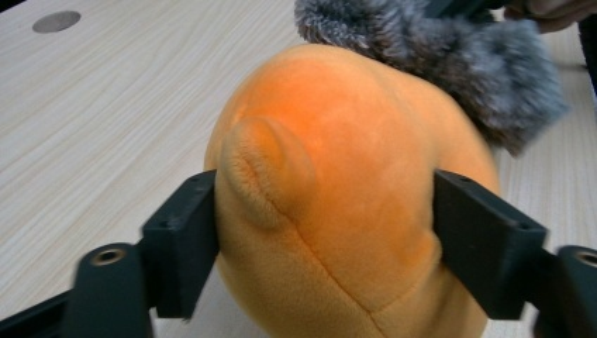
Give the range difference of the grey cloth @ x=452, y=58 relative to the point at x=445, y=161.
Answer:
Roughly 2.4 cm
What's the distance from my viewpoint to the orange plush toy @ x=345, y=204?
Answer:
Roughly 7.5 cm
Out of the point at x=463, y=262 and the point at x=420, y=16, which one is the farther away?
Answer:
The point at x=420, y=16
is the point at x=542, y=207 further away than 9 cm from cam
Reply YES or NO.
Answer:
YES
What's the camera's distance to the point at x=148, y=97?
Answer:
Roughly 25.0 cm
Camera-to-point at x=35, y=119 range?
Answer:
Roughly 24.2 cm
